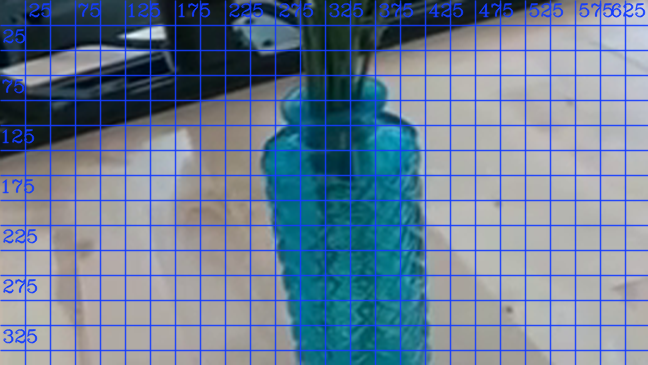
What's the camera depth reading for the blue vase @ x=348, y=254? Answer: I'd estimate 26.5 cm.
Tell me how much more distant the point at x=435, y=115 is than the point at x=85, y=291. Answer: 11.9 cm farther.
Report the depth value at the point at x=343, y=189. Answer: 25.1 cm from the camera.
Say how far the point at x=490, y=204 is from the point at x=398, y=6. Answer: Approximately 26.9 cm.
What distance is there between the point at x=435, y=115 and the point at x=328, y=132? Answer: roughly 29.5 cm
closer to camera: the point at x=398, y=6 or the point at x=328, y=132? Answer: The point at x=328, y=132.
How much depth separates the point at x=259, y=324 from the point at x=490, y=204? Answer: By about 6.6 cm.
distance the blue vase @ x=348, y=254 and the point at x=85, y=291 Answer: About 20.4 cm apart.
